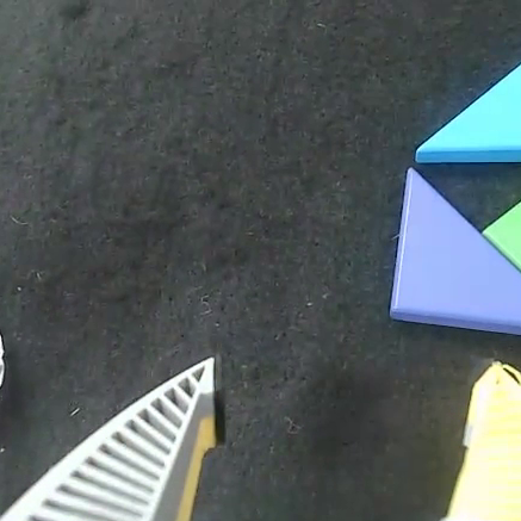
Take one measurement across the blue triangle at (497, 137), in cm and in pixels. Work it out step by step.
Actual size ≈ 2.3 cm
Opposite edges: (471, 104), (518, 163)
Size in pixels = sqrt((518 - 471)^2 + (163 - 104)^2) = 75 px
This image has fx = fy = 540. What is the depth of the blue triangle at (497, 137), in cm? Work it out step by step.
Depth = focal length * actual size / size in pixels = 540 * 2.3 / 75 = 16.6 cm
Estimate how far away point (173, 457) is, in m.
0.10
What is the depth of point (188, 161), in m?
0.19
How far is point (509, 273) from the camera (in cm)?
14.4
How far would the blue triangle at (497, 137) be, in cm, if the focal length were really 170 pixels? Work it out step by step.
Depth = focal length * actual size / size in pixels = 170 * 2.3 / 75 = 5.2 cm
